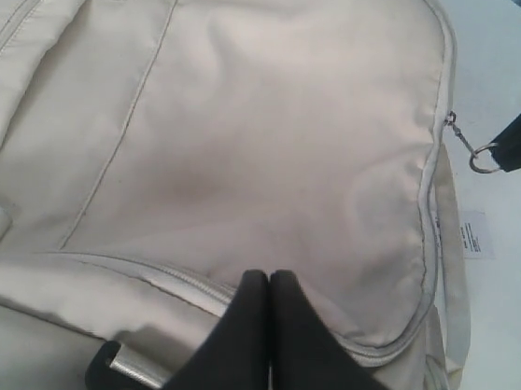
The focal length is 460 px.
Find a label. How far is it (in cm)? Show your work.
Location: (475, 235)
Endpoints: (473, 211), (479, 258)
Apparent size = sqrt((479 - 473)^2 + (258 - 211)^2) = 47 px
Real size ≈ 5.0 cm
Depth = focal length * real size / apparent size = 460 * 5.0 / 47 = 48.9 cm
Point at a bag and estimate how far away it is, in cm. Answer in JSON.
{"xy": [204, 146], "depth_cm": 33.0}
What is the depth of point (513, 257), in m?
0.465
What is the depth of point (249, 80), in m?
0.353
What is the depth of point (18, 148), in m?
0.288
